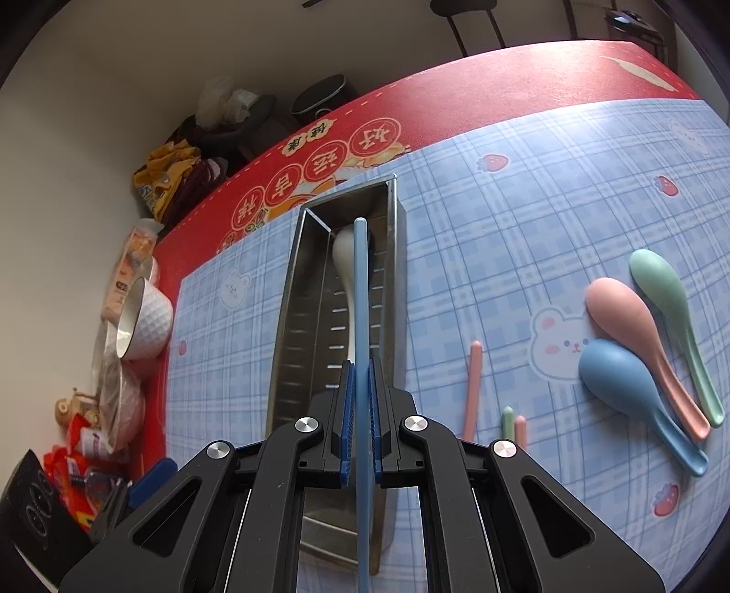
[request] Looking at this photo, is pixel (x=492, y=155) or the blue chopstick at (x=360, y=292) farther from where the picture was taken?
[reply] pixel (x=492, y=155)
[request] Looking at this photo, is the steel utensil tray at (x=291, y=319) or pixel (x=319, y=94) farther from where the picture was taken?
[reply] pixel (x=319, y=94)
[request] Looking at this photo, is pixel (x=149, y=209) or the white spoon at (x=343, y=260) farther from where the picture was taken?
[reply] pixel (x=149, y=209)
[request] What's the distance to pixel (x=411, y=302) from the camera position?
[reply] 20.9 cm
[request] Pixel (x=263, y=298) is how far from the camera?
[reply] 29.5 cm
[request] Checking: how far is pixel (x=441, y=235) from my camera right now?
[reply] 21.6 cm
